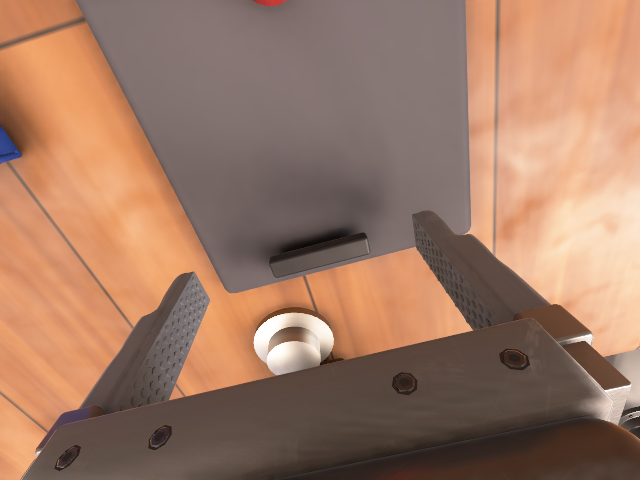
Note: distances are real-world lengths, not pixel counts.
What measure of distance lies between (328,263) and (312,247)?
0.50 inches

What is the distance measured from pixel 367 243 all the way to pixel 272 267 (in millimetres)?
54

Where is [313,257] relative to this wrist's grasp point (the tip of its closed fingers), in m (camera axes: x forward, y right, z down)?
(0.013, 0.004, 0.000)

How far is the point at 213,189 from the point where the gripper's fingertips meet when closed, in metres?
0.061

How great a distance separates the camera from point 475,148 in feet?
0.573

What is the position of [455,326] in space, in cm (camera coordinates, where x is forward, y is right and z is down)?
(23.9, 10.7, 6.8)

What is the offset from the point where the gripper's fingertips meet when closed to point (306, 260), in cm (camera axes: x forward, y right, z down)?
(1.4, 0.0, 0.2)

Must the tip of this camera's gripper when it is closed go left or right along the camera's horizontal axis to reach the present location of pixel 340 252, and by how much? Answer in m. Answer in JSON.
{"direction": "right", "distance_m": 0.019}

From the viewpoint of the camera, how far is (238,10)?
12.6 cm

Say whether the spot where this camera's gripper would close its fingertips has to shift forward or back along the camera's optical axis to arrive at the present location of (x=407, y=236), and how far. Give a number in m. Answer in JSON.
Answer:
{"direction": "forward", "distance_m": 0.027}

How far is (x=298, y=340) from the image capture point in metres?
0.206

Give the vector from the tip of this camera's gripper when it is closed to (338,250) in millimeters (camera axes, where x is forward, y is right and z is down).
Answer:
(12, 18, -4)

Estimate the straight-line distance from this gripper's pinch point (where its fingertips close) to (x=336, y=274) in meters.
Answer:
0.059

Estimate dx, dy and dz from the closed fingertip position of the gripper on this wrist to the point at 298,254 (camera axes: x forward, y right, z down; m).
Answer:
(0.013, -0.005, -0.002)

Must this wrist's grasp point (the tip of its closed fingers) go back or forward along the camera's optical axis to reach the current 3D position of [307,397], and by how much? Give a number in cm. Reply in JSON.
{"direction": "back", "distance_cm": 9.3}

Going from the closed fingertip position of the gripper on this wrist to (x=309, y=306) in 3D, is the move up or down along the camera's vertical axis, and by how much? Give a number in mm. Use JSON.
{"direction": "down", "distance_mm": 39}

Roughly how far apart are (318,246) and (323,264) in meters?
0.011

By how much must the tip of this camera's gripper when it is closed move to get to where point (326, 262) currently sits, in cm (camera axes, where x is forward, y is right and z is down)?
(1.5, 1.1, 0.3)

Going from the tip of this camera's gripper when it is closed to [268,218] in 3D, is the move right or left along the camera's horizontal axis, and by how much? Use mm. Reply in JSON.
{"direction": "left", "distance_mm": 22}

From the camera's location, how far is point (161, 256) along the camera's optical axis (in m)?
0.193
